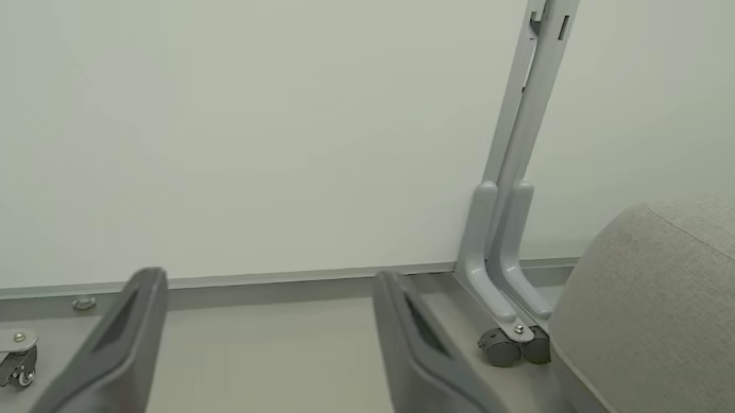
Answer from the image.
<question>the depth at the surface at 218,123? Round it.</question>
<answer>Seen from the camera, the surface at 218,123 lies at a depth of 72 cm.</answer>
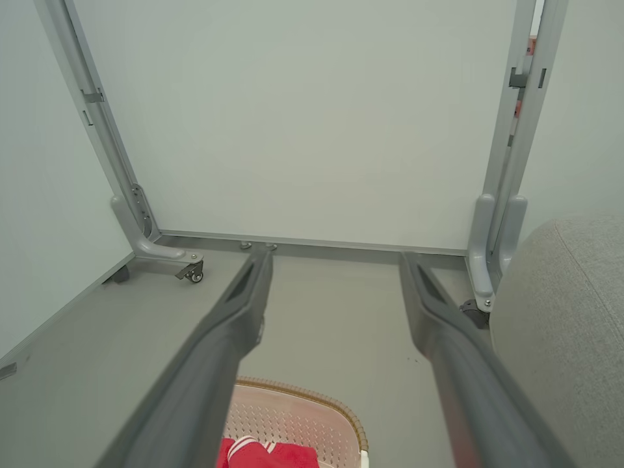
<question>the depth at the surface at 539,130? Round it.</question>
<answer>Seen from the camera, the surface at 539,130 lies at a depth of 61 cm.</answer>
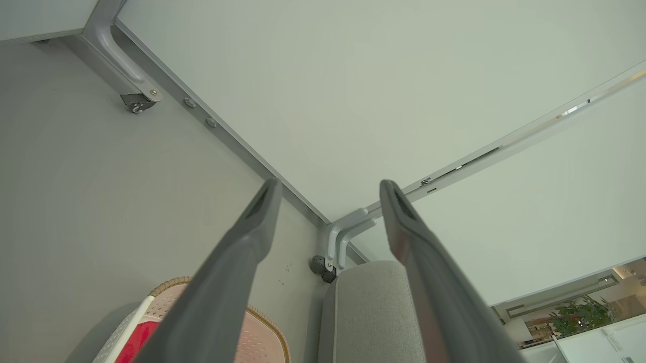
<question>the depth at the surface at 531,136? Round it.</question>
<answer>Seen from the camera, the surface at 531,136 lies at a depth of 74 cm.</answer>
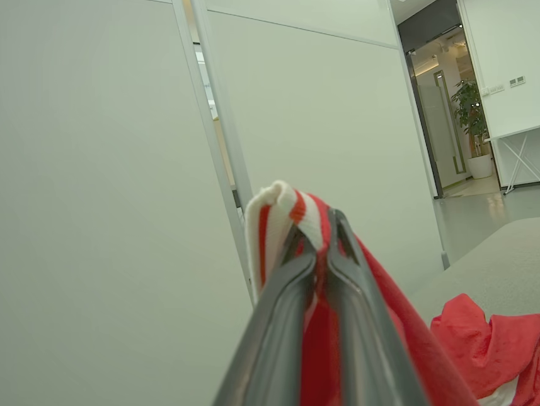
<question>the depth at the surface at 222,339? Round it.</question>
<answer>Seen from the camera, the surface at 222,339 lies at a depth of 77 cm.</answer>
